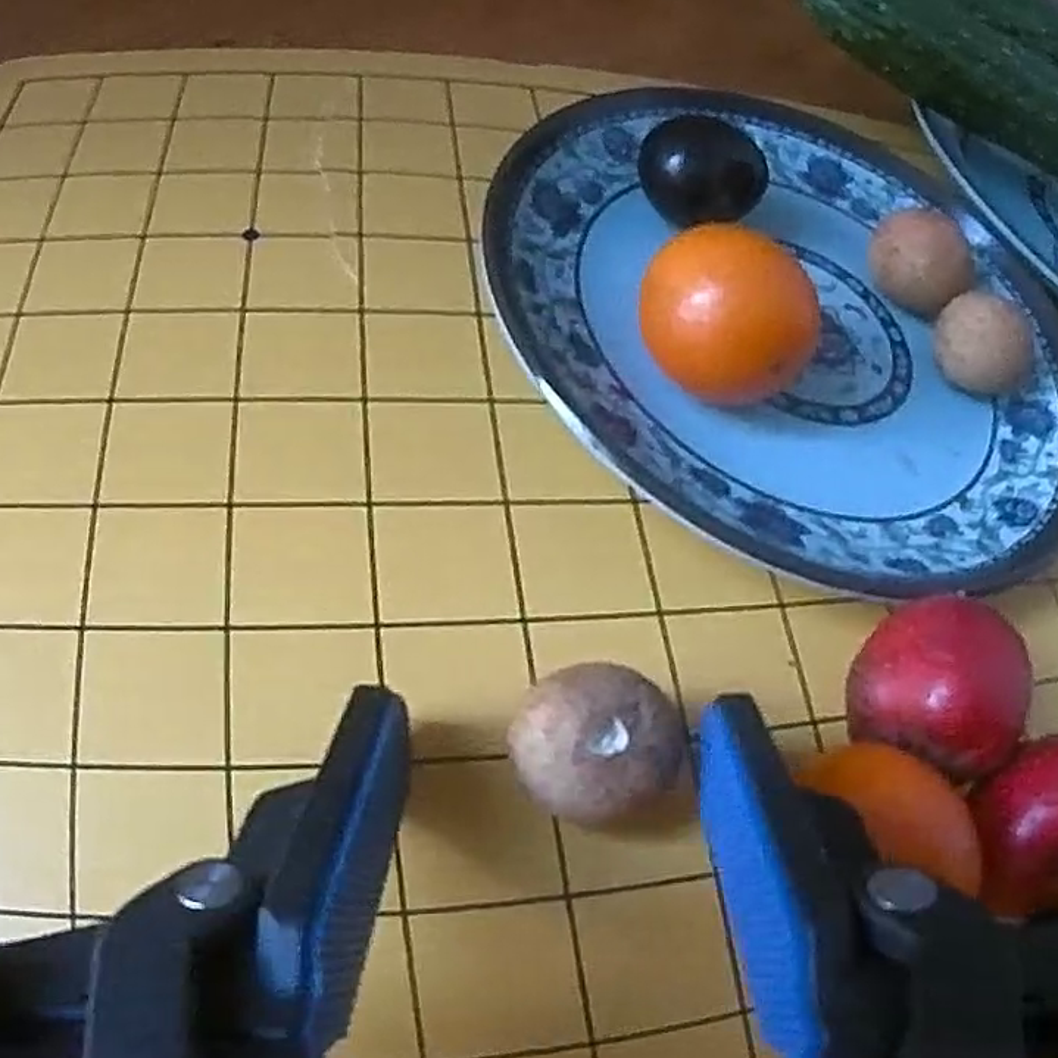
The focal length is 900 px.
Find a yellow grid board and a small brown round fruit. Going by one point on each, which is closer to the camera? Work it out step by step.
Yellow grid board: pixel (169, 437), depth ≈ 14.9 cm
Small brown round fruit: pixel (595, 736), depth ≈ 11.5 cm
Compare the depths: 11.5 < 14.9
Answer: small brown round fruit
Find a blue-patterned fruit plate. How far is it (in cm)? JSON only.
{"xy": [880, 483], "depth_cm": 17.4}
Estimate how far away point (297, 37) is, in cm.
23.6
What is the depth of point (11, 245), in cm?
16.6
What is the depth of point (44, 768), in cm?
11.3
